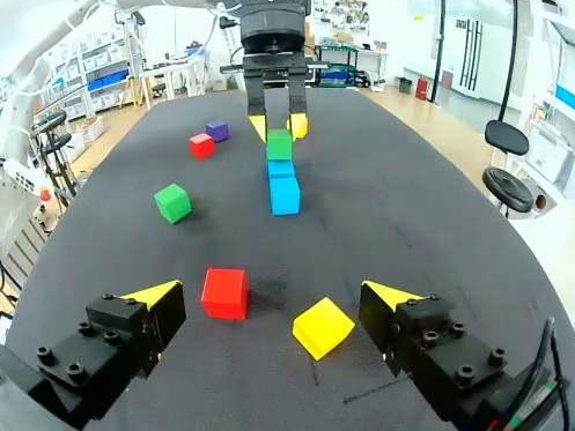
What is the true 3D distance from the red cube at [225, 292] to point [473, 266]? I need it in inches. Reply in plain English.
The segment joining the red cube at [225, 292] and point [473, 266] has a length of 10.2 in.
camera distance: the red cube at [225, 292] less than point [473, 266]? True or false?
True
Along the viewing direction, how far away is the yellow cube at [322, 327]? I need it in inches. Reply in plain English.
The z-distance from the camera to the yellow cube at [322, 327] is 5.9 in.
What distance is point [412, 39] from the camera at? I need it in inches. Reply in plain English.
Point [412, 39] appears at a camera distance of 137.7 in.
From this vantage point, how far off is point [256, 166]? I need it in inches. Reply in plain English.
In camera coordinates, point [256, 166] has a depth of 13.8 in.
